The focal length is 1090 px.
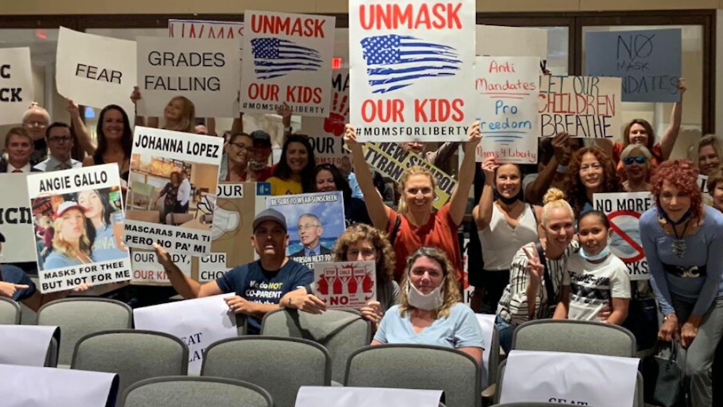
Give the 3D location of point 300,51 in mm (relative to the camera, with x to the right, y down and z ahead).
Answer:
(-421, -1054, 7583)

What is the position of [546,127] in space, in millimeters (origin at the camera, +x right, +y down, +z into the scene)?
(1255, -512, 7403)

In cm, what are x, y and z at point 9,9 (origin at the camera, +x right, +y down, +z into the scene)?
(-366, -201, 1132)

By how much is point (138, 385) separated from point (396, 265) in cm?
198

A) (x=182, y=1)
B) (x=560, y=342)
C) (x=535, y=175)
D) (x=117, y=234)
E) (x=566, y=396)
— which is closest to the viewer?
(x=566, y=396)

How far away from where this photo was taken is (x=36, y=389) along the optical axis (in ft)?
11.6

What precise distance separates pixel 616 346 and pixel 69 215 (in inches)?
117

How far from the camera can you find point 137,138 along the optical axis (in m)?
5.87

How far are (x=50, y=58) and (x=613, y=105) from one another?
20.6 ft

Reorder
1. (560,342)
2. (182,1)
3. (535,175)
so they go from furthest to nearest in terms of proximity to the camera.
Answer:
(182,1) → (535,175) → (560,342)

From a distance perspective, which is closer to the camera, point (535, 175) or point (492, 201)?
point (492, 201)

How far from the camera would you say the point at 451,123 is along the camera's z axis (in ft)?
19.1

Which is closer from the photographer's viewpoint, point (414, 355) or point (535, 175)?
point (414, 355)

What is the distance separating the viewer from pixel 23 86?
802 centimetres

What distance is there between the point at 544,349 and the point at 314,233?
1784mm

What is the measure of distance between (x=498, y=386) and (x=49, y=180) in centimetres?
283

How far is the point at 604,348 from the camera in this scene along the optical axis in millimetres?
4584

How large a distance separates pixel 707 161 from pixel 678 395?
6.83ft

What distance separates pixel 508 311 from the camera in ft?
17.8

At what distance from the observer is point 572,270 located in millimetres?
5423

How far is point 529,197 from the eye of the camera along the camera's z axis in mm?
6840

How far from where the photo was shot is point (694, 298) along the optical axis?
5.35m

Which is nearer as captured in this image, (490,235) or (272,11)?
(490,235)
